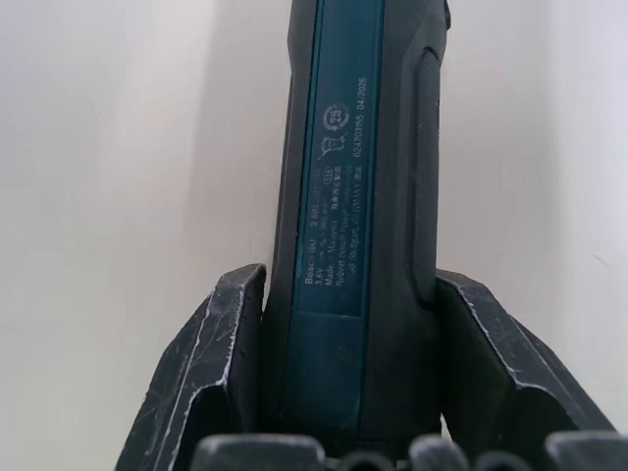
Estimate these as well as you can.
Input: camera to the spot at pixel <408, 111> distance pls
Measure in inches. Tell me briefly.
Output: The depth is 3.1 inches.
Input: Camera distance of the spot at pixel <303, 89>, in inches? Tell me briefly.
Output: The camera is 3.3 inches from the spot at pixel <303, 89>.
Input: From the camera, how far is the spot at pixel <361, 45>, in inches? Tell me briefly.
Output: Maybe 3.1 inches.
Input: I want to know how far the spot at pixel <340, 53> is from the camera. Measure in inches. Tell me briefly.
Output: Around 3.2 inches.
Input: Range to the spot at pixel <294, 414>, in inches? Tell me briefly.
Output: Around 2.9 inches.
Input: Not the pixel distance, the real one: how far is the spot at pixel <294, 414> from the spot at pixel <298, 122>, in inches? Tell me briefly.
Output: Estimated: 2.3 inches.
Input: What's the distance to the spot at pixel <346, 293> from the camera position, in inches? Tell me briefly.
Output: About 2.9 inches from the camera.
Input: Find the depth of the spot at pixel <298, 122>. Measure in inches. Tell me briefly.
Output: Maybe 3.2 inches.
